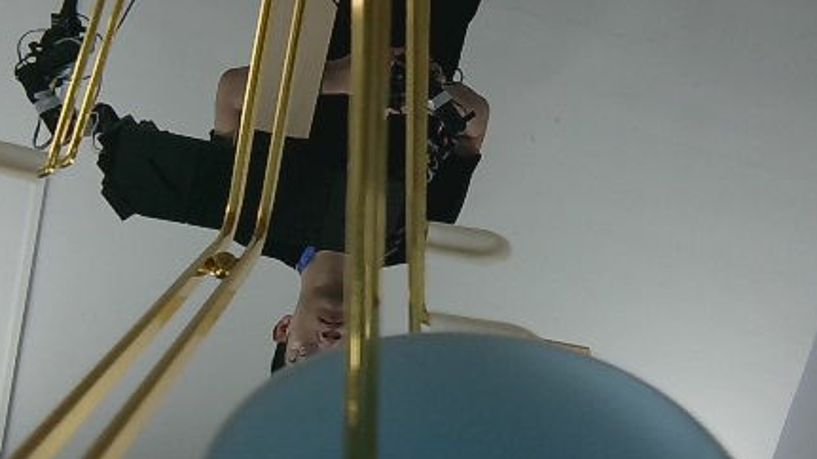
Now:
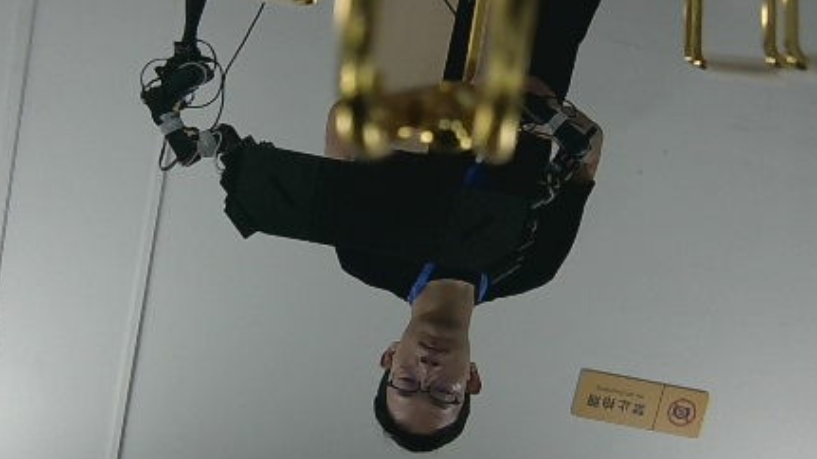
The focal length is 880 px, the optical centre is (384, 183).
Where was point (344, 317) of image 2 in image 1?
hidden
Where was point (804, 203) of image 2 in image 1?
[685, 173]
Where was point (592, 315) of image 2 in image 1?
[483, 278]
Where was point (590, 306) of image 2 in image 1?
[482, 269]
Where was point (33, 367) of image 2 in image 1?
out of view
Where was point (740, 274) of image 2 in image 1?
[623, 239]
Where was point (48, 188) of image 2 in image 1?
out of view
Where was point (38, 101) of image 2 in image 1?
out of view
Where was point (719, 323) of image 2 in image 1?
[602, 285]
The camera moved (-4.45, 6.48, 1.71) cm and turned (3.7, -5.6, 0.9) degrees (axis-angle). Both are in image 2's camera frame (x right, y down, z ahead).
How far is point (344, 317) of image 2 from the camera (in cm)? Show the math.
Match in image 1: hidden, so can't triangulate
Depth by eye ~ 258.0 cm
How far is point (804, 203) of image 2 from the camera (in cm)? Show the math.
Match in image 1: (685, 173)
Lens distortion: small
Without the rotation = (685, 173) rotated by (-3.7, 5.6, -0.9) degrees = (785, 225)
Shift in y = 225 - 203 = 22 px
Pixels from centre = 225 - 183 = 42 px
Depth = (focal length * move down - pixels from centre * move ahead) / shift = (880 * 6.48 - 42 * 1.71) / 22 = (5702.4 - 71.82) / 22 = 5630.58 / 22 = 255.9 cm
